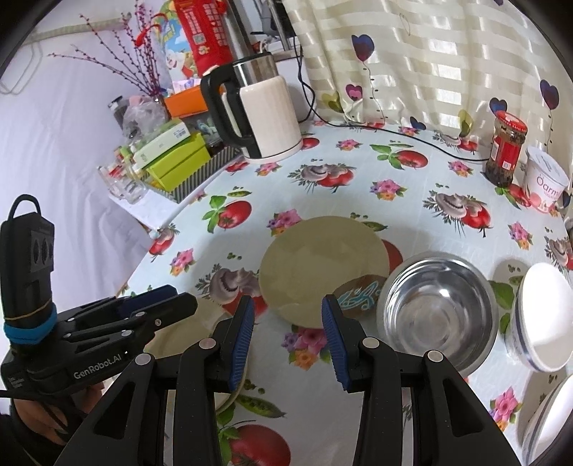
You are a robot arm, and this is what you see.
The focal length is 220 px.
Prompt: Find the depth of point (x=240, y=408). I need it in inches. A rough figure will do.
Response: Roughly 7 in from the viewpoint.

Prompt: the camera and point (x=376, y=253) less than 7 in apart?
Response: nope

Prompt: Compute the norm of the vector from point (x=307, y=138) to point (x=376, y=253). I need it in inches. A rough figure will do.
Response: They're about 15 in apart.

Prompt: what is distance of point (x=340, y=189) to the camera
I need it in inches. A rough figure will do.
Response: Roughly 13 in.

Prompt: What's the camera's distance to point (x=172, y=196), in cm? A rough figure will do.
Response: It's about 44 cm away.

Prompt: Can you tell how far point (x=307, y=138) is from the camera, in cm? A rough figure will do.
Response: Depth: 49 cm.

